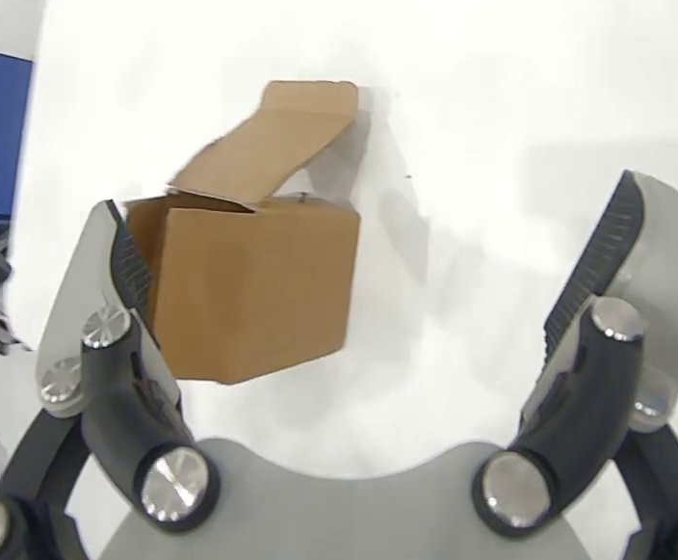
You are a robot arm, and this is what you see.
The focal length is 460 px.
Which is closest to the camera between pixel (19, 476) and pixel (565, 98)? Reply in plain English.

Looking at pixel (19, 476) and pixel (565, 98), the camera sits closer to pixel (19, 476).

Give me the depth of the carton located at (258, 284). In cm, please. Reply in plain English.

Looking through the camera, the carton located at (258, 284) is about 21.3 cm away.

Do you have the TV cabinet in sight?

No.

